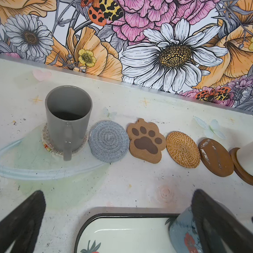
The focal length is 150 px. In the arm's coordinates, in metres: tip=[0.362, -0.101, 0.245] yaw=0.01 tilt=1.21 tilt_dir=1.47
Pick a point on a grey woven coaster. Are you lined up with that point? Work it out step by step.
Grey woven coaster: pixel (108, 141)
Spot straight below the gripper: (80, 236)
Offset right in the image: about 0.040 m
Offset up in the image: about 0.181 m
Image right, in the arm's axes = (cos(yaw), sin(yaw)) = (cos(0.01), sin(0.01)) = (1.000, 0.010)
Image up, in the arm's axes = (-sin(yaw), cos(yaw)) = (-0.010, 1.000)
Move = offset right * image right + offset up * image up = 0.040 * (1.000, 0.010) + 0.181 * (-0.010, 1.000) = (0.038, 0.181) m
Goal = tip + move = (0.362, -0.101) + (0.038, 0.181) = (0.400, 0.080) m
Distance to move = sqrt(0.038^2 + 0.181^2) = 0.185 m
Lined up (within 0.02 m)? 0.185 >= 0.02, so no
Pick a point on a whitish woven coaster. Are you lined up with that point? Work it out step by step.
Whitish woven coaster: pixel (46, 142)
Spot straight below the gripper: (80, 236)
Offset right in the image: about -0.098 m
Offset up in the image: about 0.155 m
Image right, in the arm's axes = (cos(yaw), sin(yaw)) = (cos(0.01), sin(0.01)) = (1.000, 0.010)
Image up, in the arm's axes = (-sin(yaw), cos(yaw)) = (-0.010, 1.000)
Move = offset right * image right + offset up * image up = -0.098 * (1.000, 0.010) + 0.155 * (-0.010, 1.000) = (-0.100, 0.154) m
Goal = tip + move = (0.362, -0.101) + (-0.100, 0.154) = (0.262, 0.053) m
Distance to move = sqrt((-0.100)^2 + 0.154^2) = 0.184 m
Lined up (within 0.02 m)? 0.184 >= 0.02, so no
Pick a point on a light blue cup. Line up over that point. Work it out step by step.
Light blue cup: pixel (182, 230)
Spot straight below the gripper: (80, 236)
Offset right in the image: about 0.159 m
Offset up in the image: about 0.005 m
Image right, in the arm's axes = (cos(yaw), sin(yaw)) = (cos(0.01), sin(0.01)) = (1.000, 0.010)
Image up, in the arm's axes = (-sin(yaw), cos(yaw)) = (-0.010, 1.000)
Move = offset right * image right + offset up * image up = 0.159 * (1.000, 0.010) + 0.005 * (-0.010, 1.000) = (0.159, 0.007) m
Goal = tip + move = (0.362, -0.101) + (0.159, 0.007) = (0.521, -0.094) m
Distance to move = sqrt(0.159^2 + 0.007^2) = 0.159 m
Lined up before moving (within 0.02 m)? 0.159 >= 0.02, so no
